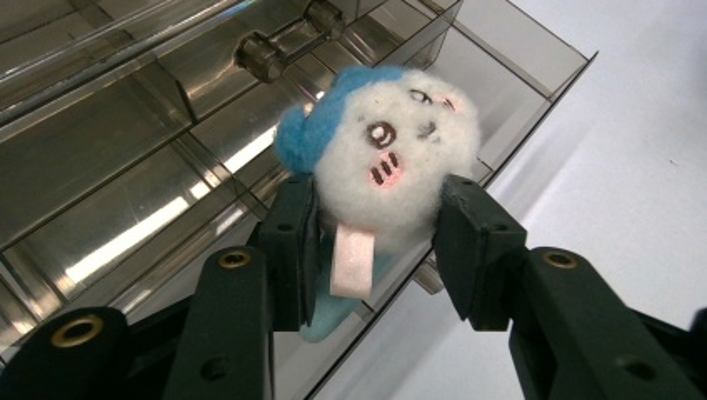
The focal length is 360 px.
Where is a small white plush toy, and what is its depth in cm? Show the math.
Location: (386, 135)
Opposite edges: (315, 106), (432, 230)
Apparent size = √((432 - 315)² + (230 - 106)²) = 170 px
Physical size ≈ 4.2 cm
Depth = focal length · physical size / apparent size = 360 · 4.2 / 170 = 8.9 cm
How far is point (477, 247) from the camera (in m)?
0.073
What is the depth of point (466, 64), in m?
0.231
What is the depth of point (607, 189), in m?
0.201
